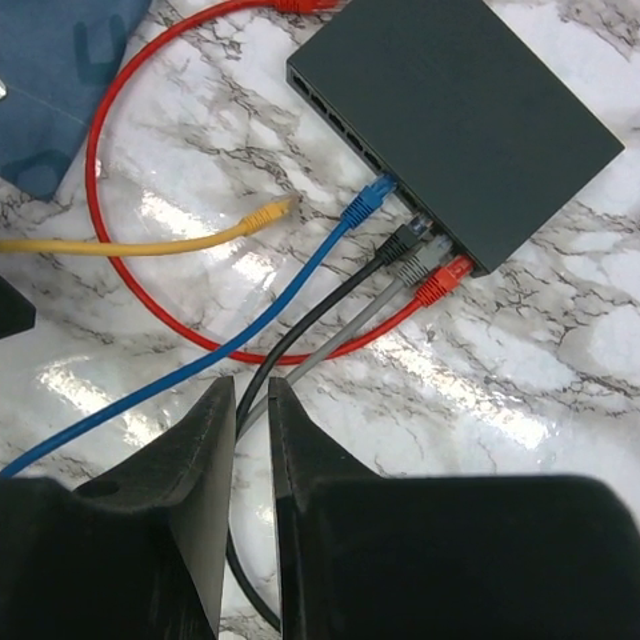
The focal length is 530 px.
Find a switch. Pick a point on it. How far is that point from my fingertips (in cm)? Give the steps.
Where the fingertips would meet: pixel (250, 392), depth ≈ 14.9 cm
Switch: pixel (454, 120), depth ≈ 27.6 cm
Ahead = object depth − fingertip depth = 27.6 − 14.9 = 12.7 cm
Right of the fingertips ≈ 10.3 cm
Down from the fingertips ≈ -12.7 cm
Distance = √(ahead² + right² + down²) = √(12.7² + 10.3² + (-12.7)²) = 20.7 cm
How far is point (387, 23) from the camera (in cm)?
27.8
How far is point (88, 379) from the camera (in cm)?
30.1
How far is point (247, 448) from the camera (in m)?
0.299
